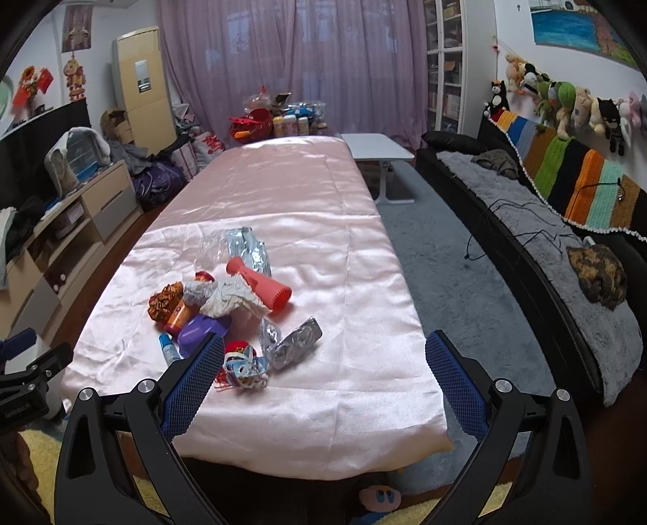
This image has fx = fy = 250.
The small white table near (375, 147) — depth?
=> 1238 mm
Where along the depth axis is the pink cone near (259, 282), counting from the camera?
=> 286 mm
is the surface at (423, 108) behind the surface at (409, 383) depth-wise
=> yes
